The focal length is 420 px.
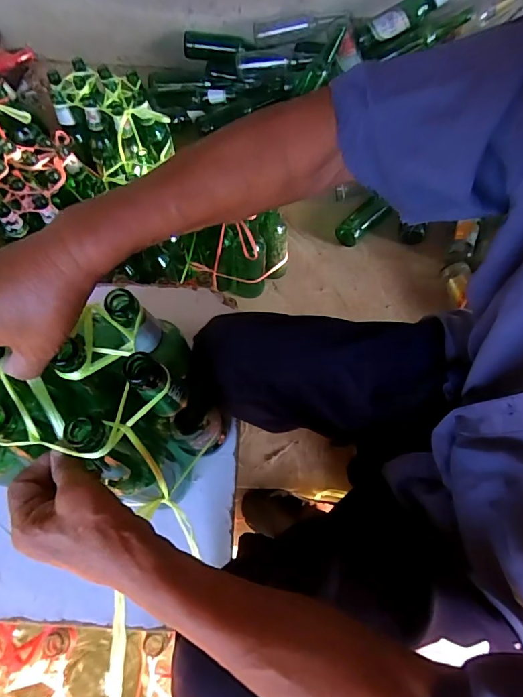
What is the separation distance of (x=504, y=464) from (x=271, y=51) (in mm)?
1264

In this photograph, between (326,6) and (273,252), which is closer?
(273,252)

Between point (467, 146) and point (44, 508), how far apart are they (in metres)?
0.382

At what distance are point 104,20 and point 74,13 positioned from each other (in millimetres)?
82

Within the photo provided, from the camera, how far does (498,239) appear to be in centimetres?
31.2

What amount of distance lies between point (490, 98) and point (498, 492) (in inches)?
11.03

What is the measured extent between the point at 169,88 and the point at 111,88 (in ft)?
1.101

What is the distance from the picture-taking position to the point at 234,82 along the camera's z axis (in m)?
1.185

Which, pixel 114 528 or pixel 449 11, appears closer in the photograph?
pixel 114 528

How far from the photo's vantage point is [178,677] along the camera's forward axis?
329 millimetres

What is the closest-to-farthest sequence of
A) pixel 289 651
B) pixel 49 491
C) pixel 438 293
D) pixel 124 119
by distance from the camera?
pixel 289 651 → pixel 49 491 → pixel 124 119 → pixel 438 293

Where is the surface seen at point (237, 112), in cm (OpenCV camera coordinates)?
(-6.9, -66.8, 116.5)

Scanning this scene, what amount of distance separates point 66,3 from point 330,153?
1.317 m

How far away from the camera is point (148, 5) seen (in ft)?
3.797

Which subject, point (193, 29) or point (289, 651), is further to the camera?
point (193, 29)

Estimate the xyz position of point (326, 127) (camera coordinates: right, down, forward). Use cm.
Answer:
(4.7, -16.1, 29.8)

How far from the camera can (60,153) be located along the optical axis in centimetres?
80.9

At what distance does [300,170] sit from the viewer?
315 millimetres

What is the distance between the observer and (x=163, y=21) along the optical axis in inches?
46.99

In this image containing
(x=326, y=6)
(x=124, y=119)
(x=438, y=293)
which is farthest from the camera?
(x=326, y=6)

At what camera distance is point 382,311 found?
97.4 cm

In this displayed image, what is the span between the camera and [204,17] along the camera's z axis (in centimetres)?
115.7

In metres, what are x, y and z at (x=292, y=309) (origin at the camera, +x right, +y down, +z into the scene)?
(0.073, -0.096, 0.998)
